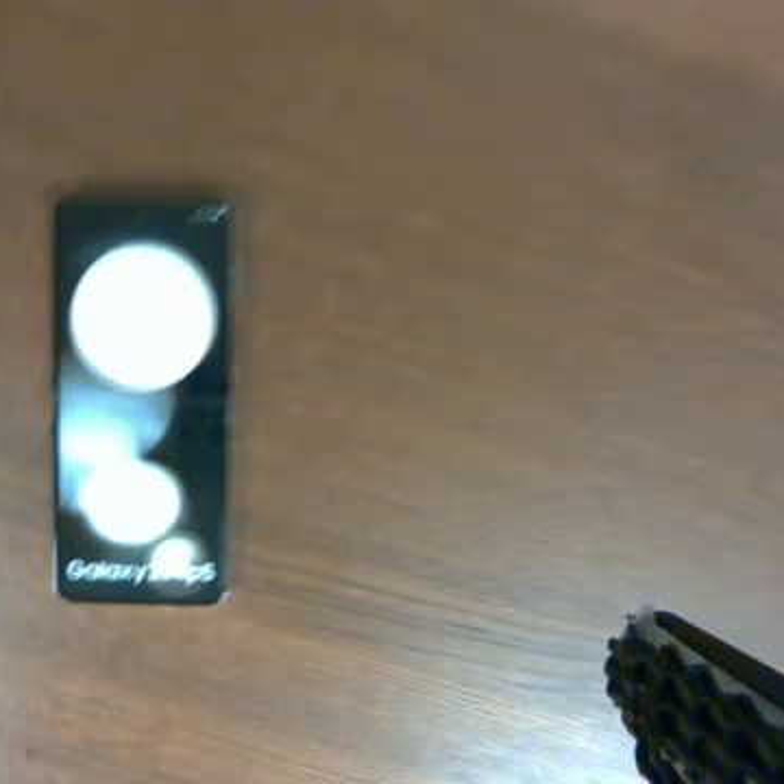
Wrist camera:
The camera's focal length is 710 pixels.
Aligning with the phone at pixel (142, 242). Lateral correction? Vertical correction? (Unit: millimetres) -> Left 66 millimetres, up 0 millimetres
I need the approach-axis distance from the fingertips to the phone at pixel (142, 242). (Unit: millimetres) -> About 214 millimetres
